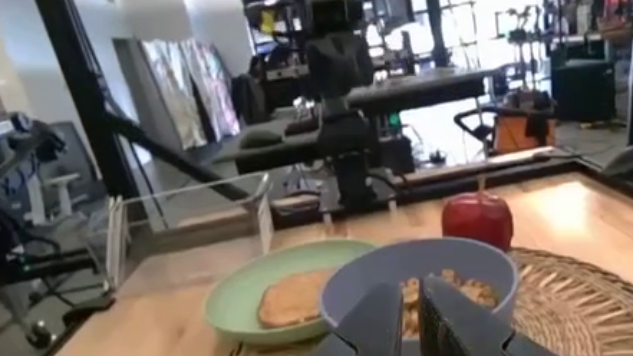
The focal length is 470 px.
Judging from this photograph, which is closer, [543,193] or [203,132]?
[543,193]

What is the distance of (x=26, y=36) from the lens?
4.877 metres

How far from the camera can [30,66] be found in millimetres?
4893

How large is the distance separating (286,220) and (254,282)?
0.793 ft

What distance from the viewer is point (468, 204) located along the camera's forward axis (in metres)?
0.456

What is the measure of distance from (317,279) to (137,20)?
17.774 ft

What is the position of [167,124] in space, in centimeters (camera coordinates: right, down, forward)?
(-163.1, -58.4, 546.3)

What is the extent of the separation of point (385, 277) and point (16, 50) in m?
5.428

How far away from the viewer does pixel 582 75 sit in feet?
13.730

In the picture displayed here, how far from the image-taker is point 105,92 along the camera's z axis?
0.735m

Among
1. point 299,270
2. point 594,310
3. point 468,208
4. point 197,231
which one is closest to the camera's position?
point 594,310

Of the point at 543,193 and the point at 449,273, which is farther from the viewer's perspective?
the point at 543,193

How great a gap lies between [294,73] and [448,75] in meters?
0.769

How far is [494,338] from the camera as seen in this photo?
0.069m

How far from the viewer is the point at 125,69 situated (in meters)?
5.284

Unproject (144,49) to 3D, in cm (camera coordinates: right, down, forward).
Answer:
(-181.3, -135.8, 533.3)

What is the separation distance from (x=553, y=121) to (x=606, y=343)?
3.487m

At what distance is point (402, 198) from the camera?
2.477 feet

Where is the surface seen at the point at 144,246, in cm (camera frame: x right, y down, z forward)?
(-26.9, 10.9, 76.6)

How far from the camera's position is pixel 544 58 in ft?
14.931

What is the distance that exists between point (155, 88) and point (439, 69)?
449.7cm

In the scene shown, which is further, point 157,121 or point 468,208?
point 157,121

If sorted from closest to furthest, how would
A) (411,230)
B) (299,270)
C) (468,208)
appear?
(468,208)
(299,270)
(411,230)
